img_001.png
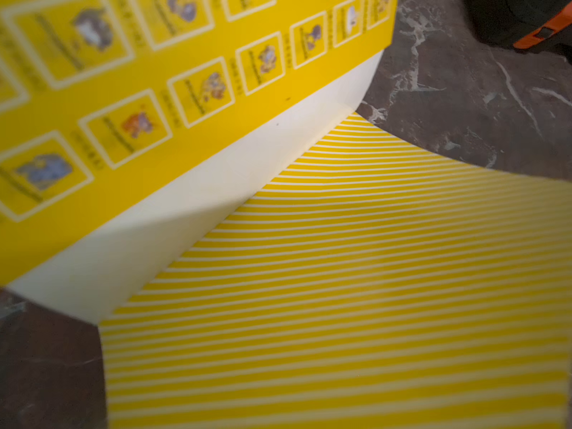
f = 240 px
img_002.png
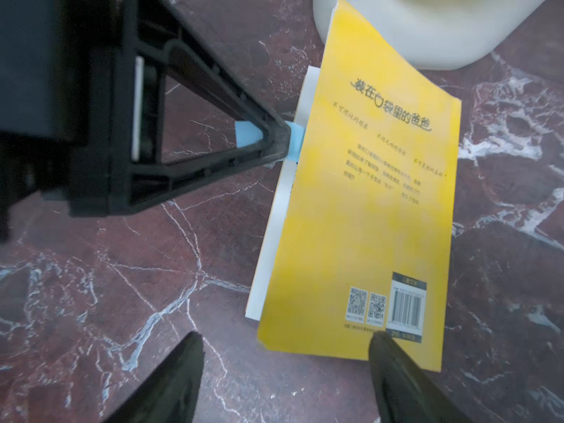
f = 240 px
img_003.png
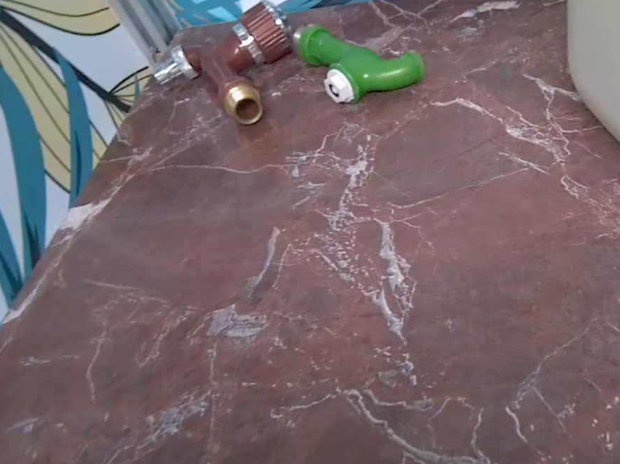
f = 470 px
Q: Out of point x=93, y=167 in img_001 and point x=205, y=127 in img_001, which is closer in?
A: Point x=93, y=167 in img_001
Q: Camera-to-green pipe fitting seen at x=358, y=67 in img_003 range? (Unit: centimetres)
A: 32.6 cm
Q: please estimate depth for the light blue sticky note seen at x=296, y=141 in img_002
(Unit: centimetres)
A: 13.4 cm
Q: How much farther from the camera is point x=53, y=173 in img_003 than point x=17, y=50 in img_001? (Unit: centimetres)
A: 39.9 cm
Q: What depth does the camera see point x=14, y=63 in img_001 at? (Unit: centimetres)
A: 4.4 cm
